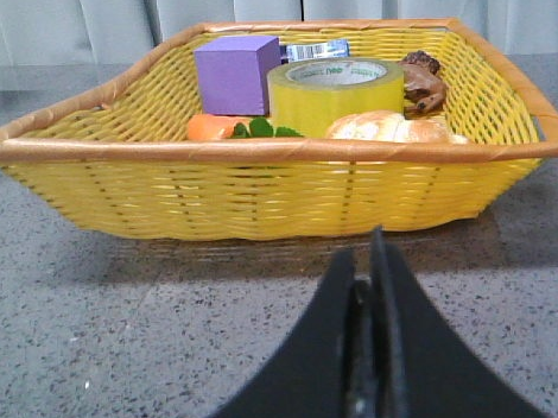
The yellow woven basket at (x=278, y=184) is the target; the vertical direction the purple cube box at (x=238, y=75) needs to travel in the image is down.
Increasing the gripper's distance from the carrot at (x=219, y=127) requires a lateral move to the right.
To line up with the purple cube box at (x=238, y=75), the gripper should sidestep left.
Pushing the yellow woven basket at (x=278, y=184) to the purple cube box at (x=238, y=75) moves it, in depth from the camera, farther
